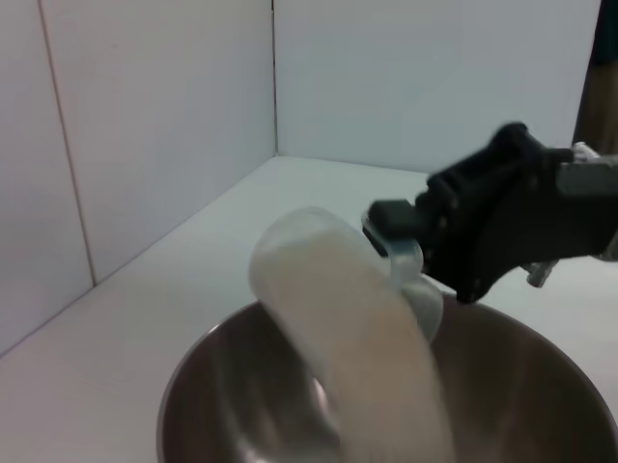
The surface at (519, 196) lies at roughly 271 mm from the camera.
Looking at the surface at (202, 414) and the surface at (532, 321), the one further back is the surface at (532, 321).
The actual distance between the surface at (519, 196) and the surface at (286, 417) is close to 203 mm.
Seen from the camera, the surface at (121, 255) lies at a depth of 585 mm.
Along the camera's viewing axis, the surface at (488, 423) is 356 mm out.
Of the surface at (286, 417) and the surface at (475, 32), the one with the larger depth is the surface at (475, 32).
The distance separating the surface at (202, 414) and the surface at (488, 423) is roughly 170 mm.
